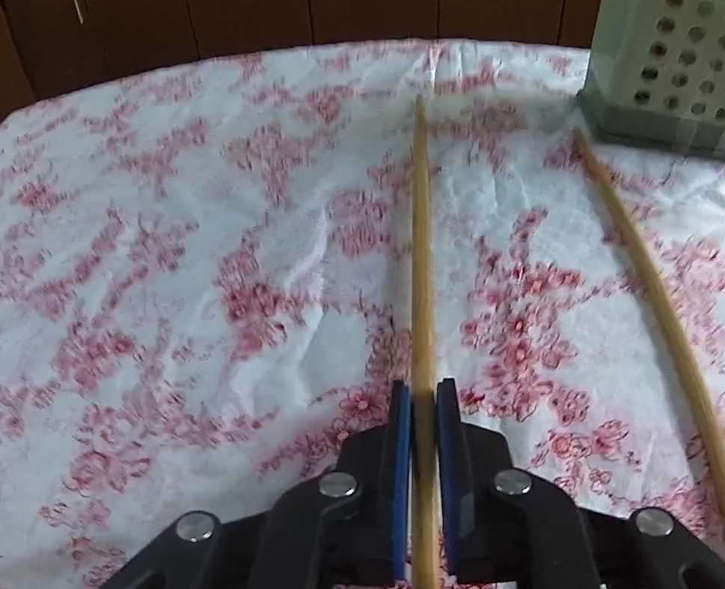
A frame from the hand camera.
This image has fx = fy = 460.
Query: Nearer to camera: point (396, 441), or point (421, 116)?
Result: Point (396, 441) is closest.
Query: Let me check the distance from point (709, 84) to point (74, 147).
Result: Estimated: 39.0 centimetres.
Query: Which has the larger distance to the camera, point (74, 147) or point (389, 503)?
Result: Point (74, 147) is more distant.
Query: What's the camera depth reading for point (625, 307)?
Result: The camera is 15.0 centimetres from point (625, 307).
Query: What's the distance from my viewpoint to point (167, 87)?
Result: 29.3 centimetres, roughly.
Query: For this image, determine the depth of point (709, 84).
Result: Its depth is about 16.8 centimetres.
